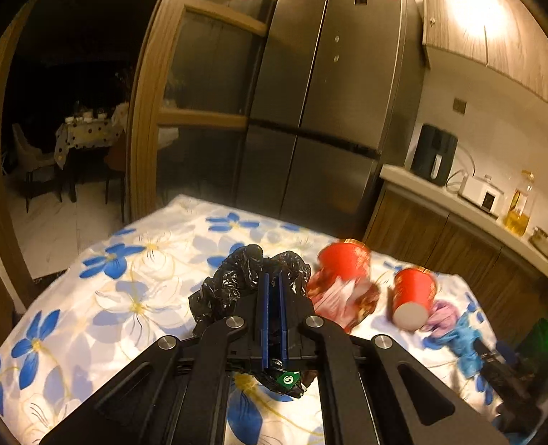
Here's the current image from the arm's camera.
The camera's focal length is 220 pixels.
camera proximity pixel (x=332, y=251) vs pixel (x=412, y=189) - pixel (x=332, y=251)
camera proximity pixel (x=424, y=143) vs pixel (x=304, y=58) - pixel (x=304, y=58)
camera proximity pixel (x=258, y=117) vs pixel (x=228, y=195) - pixel (x=258, y=117)
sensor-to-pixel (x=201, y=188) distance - 48 inches
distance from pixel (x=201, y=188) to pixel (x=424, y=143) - 50 inches
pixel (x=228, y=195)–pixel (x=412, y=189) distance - 41 inches
